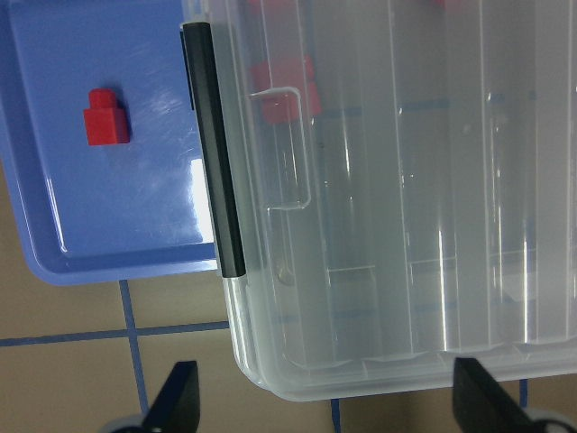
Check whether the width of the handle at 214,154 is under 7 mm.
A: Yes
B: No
B
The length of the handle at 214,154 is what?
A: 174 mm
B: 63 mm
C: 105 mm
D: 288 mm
A
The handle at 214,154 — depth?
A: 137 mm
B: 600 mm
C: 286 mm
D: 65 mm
C
